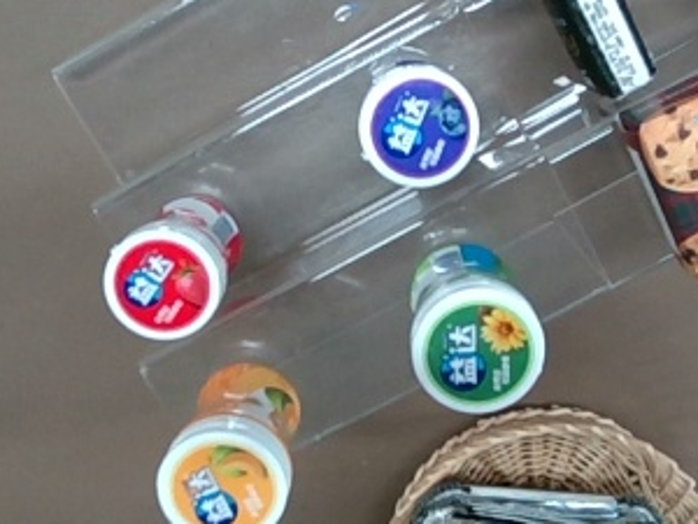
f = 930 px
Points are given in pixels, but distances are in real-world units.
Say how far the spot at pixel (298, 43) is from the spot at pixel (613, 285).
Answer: About 239 mm.
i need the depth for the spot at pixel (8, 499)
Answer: About 650 mm.
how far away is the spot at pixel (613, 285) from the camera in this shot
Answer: About 545 mm.
